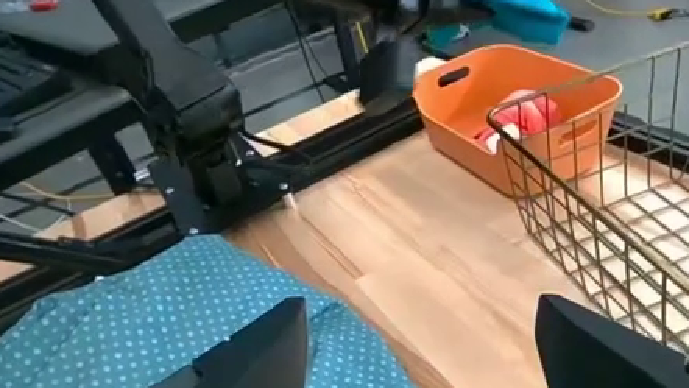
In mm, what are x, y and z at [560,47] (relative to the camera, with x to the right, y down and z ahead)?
(1255, -847, 2902)

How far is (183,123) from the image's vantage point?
49.7cm

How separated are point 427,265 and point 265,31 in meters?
3.481

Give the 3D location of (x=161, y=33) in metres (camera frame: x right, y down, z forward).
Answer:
(-0.172, -0.150, 0.503)

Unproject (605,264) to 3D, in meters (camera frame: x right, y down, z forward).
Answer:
(0.219, 0.059, 0.404)

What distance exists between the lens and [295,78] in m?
3.508

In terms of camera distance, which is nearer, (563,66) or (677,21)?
(563,66)

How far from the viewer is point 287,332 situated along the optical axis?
0.285ft

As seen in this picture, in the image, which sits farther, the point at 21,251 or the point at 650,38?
the point at 650,38

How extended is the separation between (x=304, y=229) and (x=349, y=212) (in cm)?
5.1

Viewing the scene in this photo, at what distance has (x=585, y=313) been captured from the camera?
0.090 m

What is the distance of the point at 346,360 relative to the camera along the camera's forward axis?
0.342 m

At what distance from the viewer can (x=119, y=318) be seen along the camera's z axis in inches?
13.66

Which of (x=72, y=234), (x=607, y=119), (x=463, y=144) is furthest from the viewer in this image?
(x=72, y=234)

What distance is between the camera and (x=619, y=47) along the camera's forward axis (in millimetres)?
2753

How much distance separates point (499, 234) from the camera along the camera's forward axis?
18.19 inches

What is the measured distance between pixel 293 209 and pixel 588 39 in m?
2.924

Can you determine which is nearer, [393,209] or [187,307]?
[187,307]

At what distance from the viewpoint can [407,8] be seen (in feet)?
1.094

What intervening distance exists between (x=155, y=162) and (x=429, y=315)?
440mm

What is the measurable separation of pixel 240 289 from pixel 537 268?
0.244m

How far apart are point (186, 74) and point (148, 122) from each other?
0.077 metres

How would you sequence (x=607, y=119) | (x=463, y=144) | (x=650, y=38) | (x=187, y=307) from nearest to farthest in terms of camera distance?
(x=187, y=307) → (x=607, y=119) → (x=463, y=144) → (x=650, y=38)
